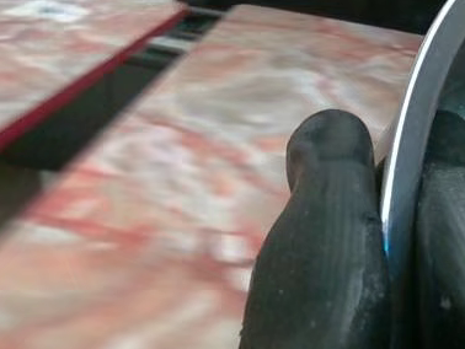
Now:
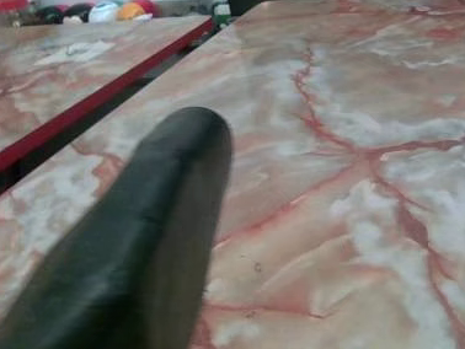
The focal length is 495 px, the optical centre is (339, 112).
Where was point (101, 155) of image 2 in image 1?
[174, 128]
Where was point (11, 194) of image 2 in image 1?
[102, 153]
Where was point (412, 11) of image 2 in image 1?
[388, 46]
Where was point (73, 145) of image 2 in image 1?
[136, 113]
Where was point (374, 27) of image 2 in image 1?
[364, 54]
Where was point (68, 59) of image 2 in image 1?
[43, 16]
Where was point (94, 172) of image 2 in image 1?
[179, 143]
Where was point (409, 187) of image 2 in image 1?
hidden
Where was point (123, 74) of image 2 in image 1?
[126, 46]
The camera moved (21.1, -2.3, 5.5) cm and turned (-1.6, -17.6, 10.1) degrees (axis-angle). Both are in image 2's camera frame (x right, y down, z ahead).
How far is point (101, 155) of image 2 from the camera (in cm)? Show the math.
Match in image 1: (174, 128)
Lens distortion: small
Without the rotation = (174, 128) rotated by (1.6, 17.6, -10.1) degrees = (335, 128)
Parallax in x = 335 - 101 = 234 px
Pixels from centre = 335 - 339 = -4 px
Depth = (focal length × move right - pixels from centre × move ahead) / parallax = (495 × 21.1 - (-4) × 5.5) / 234 = (10444.5 - (-22)) / 234 = 10466.5 / 234 = 44.7 cm
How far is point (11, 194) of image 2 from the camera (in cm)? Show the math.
Match in image 1: (102, 153)
Lens distortion: small
Without the rotation = (102, 153) rotated by (1.6, 17.6, -10.1) degrees = (278, 161)
Parallax in x = 278 - 11 = 267 px
Pixels from centre = 278 - 339 = -61 px
Depth = (focal length × move right - pixels from centre × move ahead) / parallax = (495 × 21.1 - (-61) × 5.5) / 267 = (10444.5 - (-335.5)) / 267 = 10780 / 267 = 40.4 cm
